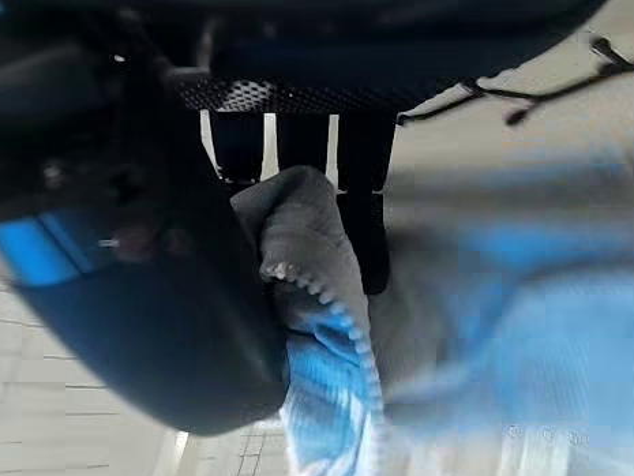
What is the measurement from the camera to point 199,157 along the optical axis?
0.07 meters

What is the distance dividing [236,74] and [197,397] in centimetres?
6.0

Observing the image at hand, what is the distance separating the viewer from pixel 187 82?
7.0 centimetres

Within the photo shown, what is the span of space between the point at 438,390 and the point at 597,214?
0.10 m

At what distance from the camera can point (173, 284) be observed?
71 millimetres

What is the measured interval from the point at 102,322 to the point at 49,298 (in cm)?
1.0

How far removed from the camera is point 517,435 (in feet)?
0.42

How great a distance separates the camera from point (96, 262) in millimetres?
66

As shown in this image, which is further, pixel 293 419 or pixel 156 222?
pixel 293 419

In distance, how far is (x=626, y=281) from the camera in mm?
157

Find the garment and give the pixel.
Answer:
[317, 351]

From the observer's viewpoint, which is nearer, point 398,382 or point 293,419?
point 293,419

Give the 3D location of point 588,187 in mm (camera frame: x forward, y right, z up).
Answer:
(181, 111, 21)

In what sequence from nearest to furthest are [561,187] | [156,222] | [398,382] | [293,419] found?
[156,222]
[293,419]
[398,382]
[561,187]

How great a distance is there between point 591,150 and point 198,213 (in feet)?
0.51

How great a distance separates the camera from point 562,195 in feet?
0.60

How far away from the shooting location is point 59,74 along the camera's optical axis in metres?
0.06

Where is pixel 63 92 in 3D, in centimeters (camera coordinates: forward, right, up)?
(5.6, -3.6, 2.1)
